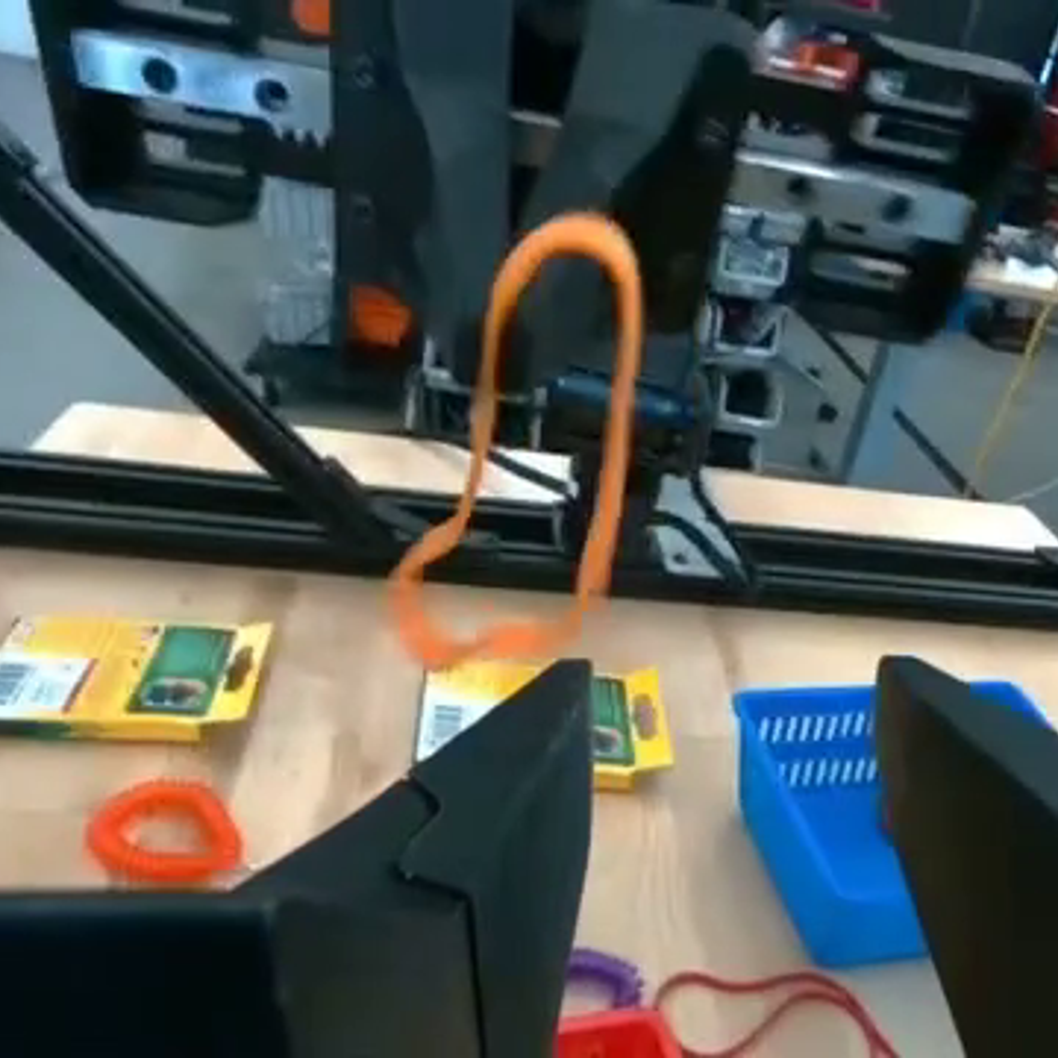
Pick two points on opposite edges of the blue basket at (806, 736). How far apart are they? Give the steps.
Physical size ≈ 11.8 cm
Edges: (795, 688), (850, 965)
Apparent size = √((850 - 795)² + (965 - 688)²) = 282 px
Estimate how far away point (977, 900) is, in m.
0.08
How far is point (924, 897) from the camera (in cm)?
9.1
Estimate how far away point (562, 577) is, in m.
0.56
